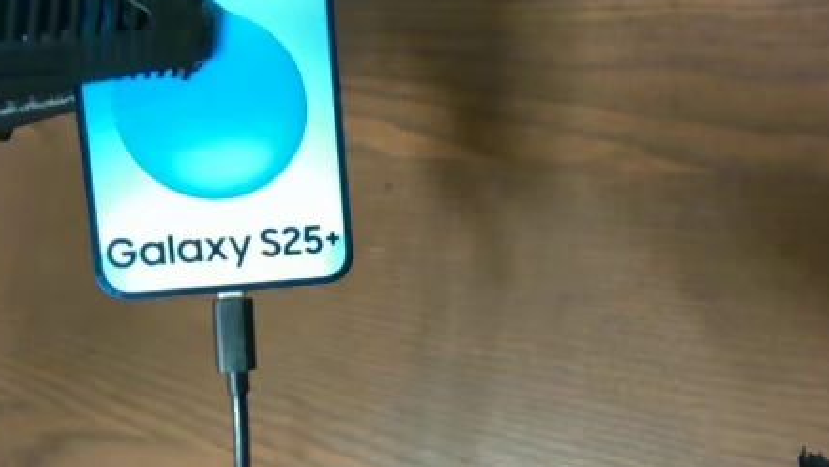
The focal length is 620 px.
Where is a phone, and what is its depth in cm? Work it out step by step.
Position in the image: (214, 147)
Edge pixels: (81, 140), (339, 119)
Size in pixels = √((339 - 81)² + (140 - 119)²) = 259 px
Physical size ≈ 7.4 cm
Distance from the camera = focal length × physical size / size in pixels = 620 × 7.4 / 259 = 17.7 cm
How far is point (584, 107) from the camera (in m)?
0.305
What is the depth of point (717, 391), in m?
0.261
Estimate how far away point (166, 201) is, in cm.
17.9
